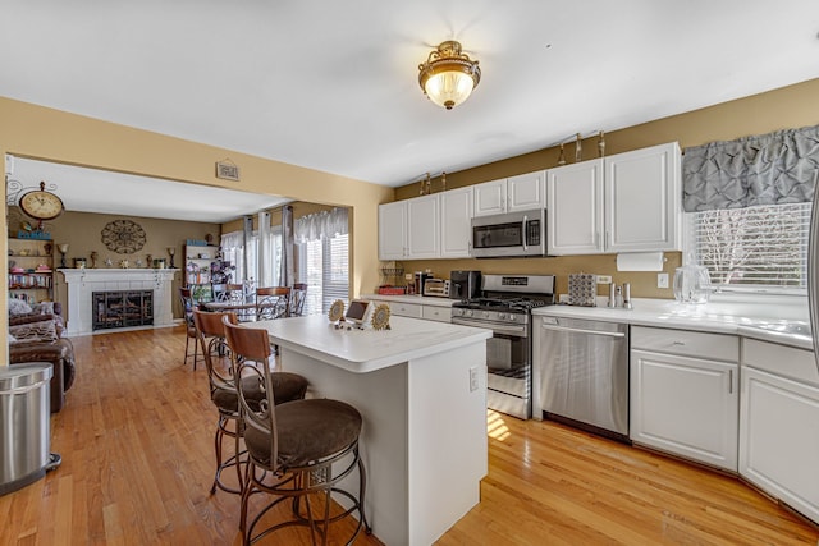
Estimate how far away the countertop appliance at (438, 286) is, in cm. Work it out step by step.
Edges: (423, 288), (449, 288)
Physical size ≈ 32.1 cm
Size in pixels = 449 - 423 = 26 px
Focal length ≈ 360 px
Distance from the camera = focal length × physical size / size in pixels = 360 × 32.1 / 26 = 444.5 cm
